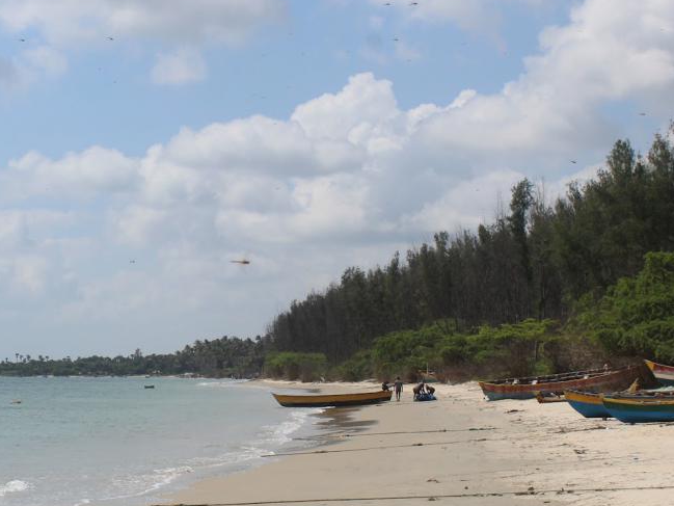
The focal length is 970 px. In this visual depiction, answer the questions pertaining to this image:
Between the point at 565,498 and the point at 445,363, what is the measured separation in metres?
63.6

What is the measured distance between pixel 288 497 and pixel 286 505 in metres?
1.13

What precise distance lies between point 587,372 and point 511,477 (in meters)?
28.6

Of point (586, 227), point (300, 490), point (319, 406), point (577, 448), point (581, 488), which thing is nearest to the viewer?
point (581, 488)

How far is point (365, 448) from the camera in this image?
24720 mm

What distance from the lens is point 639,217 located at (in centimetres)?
6076

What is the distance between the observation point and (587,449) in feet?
63.5

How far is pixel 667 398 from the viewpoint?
23.3 m

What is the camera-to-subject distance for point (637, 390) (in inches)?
1205

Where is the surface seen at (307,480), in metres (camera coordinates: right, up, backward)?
(-0.55, -4.28, -18.07)

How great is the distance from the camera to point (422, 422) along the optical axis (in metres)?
33.7

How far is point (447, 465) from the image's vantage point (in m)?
18.5

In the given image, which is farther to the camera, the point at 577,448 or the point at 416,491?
the point at 577,448

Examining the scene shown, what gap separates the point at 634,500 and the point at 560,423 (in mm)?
16143

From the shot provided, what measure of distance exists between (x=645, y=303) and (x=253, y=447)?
19.4m

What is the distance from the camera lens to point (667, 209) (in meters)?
60.4

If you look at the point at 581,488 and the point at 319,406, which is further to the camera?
the point at 319,406

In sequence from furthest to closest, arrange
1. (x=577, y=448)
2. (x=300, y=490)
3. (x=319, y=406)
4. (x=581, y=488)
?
1. (x=319, y=406)
2. (x=577, y=448)
3. (x=300, y=490)
4. (x=581, y=488)

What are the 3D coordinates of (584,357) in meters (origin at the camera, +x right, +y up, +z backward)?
(12.03, -5.21, -49.15)

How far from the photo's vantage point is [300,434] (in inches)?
1327

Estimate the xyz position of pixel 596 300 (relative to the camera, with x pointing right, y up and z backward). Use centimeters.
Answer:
(1446, -275, -5649)

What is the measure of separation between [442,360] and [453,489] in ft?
204
